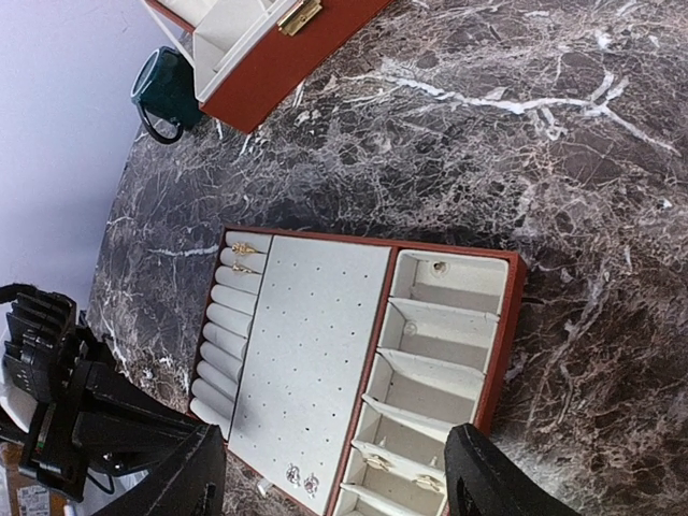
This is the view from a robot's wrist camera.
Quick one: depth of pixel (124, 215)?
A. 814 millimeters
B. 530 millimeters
B
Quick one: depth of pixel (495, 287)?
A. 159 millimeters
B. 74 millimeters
A
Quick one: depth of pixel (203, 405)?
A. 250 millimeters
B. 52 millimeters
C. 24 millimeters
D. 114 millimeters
A
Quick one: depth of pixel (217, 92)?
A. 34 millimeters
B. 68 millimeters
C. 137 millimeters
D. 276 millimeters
D
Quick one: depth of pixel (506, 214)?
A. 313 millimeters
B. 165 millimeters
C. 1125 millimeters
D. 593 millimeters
B
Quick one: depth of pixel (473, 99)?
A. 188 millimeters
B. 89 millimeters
A
